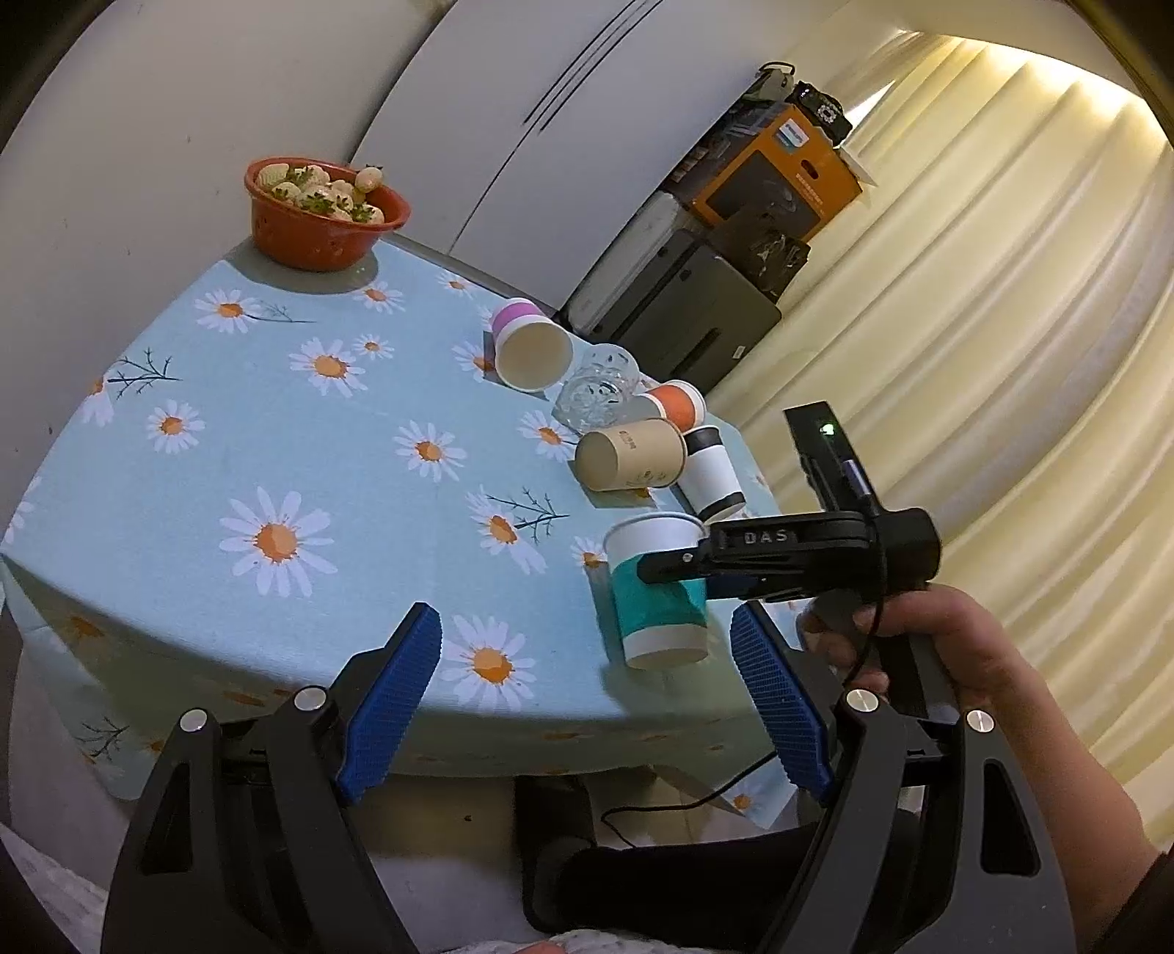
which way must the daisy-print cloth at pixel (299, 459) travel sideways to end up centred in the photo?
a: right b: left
a
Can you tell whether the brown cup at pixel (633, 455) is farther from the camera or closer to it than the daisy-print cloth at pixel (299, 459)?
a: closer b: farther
b
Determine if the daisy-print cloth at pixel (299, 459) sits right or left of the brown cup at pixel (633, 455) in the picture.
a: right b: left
b
